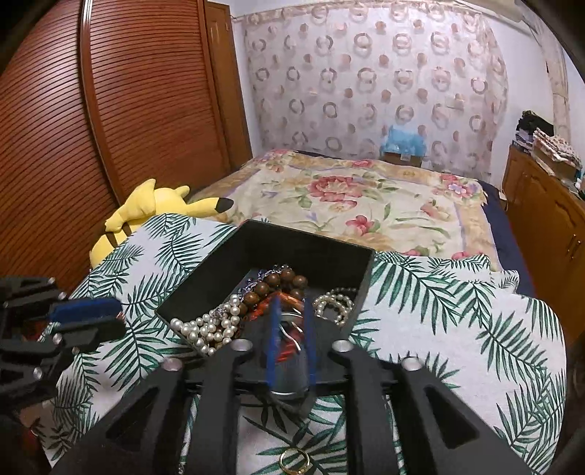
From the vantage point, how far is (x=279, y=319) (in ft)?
0.340

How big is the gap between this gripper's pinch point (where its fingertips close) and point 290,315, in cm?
5.5

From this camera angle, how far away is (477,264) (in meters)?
0.404

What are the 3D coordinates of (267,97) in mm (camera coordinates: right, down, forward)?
(-220, -1418, 1803)

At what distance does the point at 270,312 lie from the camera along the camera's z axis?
0.107 meters

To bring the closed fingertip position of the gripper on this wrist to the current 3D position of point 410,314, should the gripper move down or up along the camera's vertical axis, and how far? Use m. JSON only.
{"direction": "down", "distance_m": 0.025}

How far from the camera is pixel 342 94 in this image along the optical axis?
152.8 cm

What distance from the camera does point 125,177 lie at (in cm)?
73.0

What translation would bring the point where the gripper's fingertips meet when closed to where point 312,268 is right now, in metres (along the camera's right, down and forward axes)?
(0.018, -0.017, 0.077)

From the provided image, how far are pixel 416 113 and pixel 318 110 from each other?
852 mm

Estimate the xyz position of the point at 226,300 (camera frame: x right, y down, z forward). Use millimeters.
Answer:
(-63, 53, 212)

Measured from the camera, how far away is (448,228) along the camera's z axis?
26.88 inches

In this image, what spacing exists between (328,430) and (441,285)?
171 mm

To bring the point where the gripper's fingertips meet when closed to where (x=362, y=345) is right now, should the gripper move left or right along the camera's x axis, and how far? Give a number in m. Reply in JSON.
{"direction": "right", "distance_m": 0.057}

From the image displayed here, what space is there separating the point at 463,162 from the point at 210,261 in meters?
2.008

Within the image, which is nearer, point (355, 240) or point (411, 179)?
point (355, 240)

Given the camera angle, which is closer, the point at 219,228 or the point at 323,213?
the point at 219,228

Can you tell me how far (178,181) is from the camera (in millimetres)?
1006

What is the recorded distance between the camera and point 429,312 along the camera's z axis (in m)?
0.173

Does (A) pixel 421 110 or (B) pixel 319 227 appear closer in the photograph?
(B) pixel 319 227

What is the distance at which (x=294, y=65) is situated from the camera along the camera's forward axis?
1.501 meters

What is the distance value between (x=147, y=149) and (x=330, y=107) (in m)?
1.506

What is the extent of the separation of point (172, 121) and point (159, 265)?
94.0 centimetres

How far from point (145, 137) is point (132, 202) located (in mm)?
427

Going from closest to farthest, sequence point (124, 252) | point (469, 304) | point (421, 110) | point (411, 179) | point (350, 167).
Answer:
point (469, 304) < point (124, 252) < point (411, 179) < point (350, 167) < point (421, 110)

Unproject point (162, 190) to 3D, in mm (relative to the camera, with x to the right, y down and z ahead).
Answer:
(-423, -185, 641)

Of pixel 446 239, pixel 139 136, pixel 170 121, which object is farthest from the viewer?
pixel 170 121
